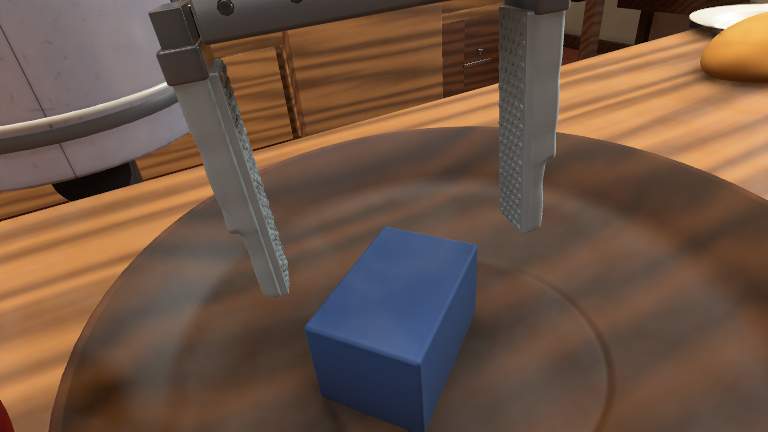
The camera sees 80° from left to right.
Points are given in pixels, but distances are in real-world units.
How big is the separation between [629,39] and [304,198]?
12.521 feet

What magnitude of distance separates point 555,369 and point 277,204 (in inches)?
8.43

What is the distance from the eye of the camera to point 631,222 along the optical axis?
0.31m

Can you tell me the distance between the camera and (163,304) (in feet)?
0.83

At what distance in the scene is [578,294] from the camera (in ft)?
0.92

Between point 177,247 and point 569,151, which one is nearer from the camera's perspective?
point 177,247

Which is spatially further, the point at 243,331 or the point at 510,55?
the point at 243,331

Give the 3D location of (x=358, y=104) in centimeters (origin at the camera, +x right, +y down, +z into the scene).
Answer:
(-7.0, -30.4, 124.4)

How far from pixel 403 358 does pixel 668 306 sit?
0.17 metres

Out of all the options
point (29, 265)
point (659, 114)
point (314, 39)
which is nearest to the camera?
point (29, 265)

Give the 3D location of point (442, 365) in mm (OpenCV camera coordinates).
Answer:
(29, 73, 223)

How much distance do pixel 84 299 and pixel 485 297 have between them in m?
0.29

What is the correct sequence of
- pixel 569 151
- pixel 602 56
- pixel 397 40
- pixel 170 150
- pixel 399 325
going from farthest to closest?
pixel 170 150 > pixel 397 40 > pixel 602 56 > pixel 569 151 > pixel 399 325

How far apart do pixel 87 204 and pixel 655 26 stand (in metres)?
3.76

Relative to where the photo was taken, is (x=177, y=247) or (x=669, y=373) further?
(x=177, y=247)

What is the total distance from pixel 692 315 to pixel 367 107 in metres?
1.10

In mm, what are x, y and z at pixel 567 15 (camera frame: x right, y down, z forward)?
(1528, -1669, 3797)

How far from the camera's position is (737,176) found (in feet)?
1.31

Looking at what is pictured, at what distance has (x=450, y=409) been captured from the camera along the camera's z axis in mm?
226

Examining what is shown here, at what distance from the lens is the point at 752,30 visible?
576 mm

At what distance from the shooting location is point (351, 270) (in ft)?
0.79

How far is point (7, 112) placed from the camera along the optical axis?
43.4 centimetres

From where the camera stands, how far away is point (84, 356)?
7.86 inches
